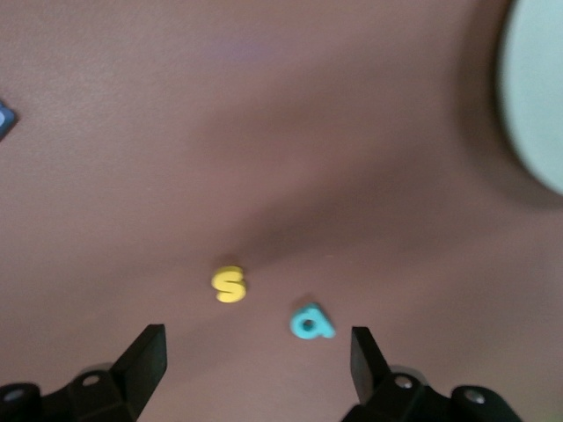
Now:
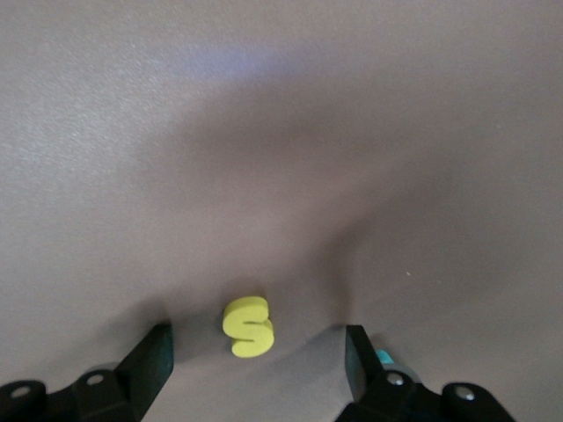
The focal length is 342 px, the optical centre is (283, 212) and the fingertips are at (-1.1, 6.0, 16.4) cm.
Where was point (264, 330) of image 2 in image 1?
[240, 286]
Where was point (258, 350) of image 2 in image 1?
[234, 298]
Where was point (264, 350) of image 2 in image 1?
[239, 299]
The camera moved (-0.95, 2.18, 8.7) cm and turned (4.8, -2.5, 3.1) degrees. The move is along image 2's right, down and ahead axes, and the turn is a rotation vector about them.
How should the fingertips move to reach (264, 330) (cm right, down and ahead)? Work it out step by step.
Same point in image 1: (240, 286)
Lens distortion: small, but the shift is too small to rely on once the turn is undone
Depth by eye ≈ 14.2 cm
Right of the camera = (x − centre x) × depth / focal length = (264 − 283) × 14.2 / 342 = -0.8 cm
Down from the camera = (y − centre y) × depth / focal length = (330 − 212) × 14.2 / 342 = 4.9 cm
From the fingertips = (right, down, depth) − fingertips = (-0.8, 4.9, 14.2) − (-1.1, 6.0, 16.4) = (0.3, -1.1, -2.2) cm
Is that point where the fingertips would close? maybe
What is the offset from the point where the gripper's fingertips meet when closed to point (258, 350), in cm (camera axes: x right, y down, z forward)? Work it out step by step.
Same point in image 1: (234, 298)
Lens distortion: small
With the camera's turn undone = (234, 298) rotated by (-4.8, 2.5, -3.1) degrees = (254, 331)
Parallax in y = 331 − 350 = -19 px
Pixels from centre = 331 − 212 = 119 px
Depth = (focal length × move down − pixels from centre × move ahead) / parallax = (342 × 2.18 − 119 × 8.7) / (-19) = (745.56 − 1035.3) / (-19) = -289.74 / (-19) = 15.2 cm
Right of the camera = (x − centre x) × depth / focal length = (258 − 283) × 15.2 / 342 = -1.1 cm
Down from the camera = (y − centre y) × depth / focal length = (350 − 212) × 15.2 / 342 = 6.1 cm
From the fingertips = (right, down, depth) − fingertips = (-1.1, 6.1, 15.2) − (-1.1, 6.0, 16.4) = (0.0, 0.1, -1.2) cm
Is that point where the fingertips would close? yes
